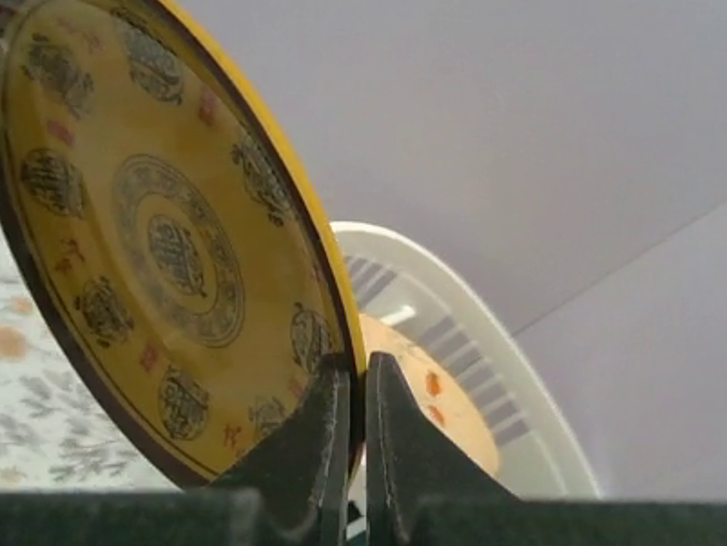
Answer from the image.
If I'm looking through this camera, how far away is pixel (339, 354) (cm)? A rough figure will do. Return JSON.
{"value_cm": 14}
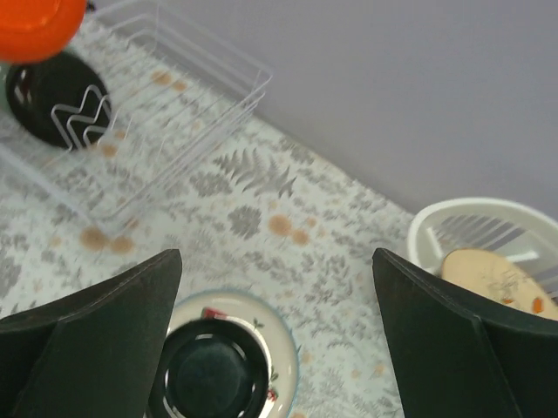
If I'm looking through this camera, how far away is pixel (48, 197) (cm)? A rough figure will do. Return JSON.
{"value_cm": 52}
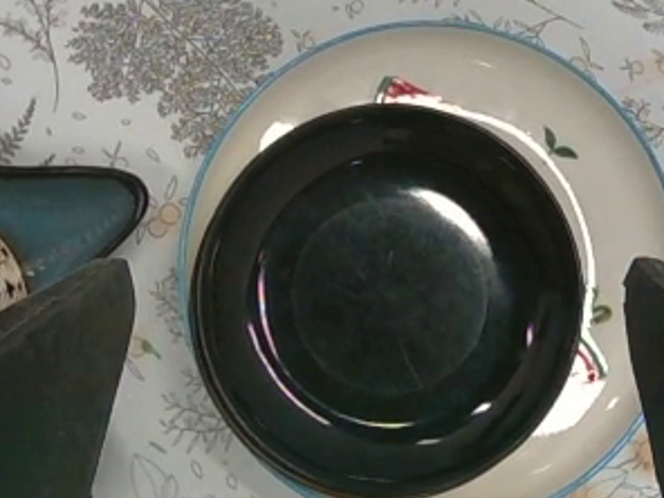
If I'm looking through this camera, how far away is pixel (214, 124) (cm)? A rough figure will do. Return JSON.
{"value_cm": 39}
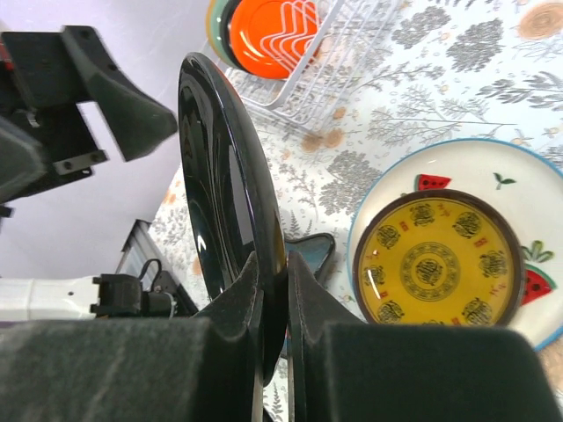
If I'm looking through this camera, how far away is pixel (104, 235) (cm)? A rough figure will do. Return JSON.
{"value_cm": 84}
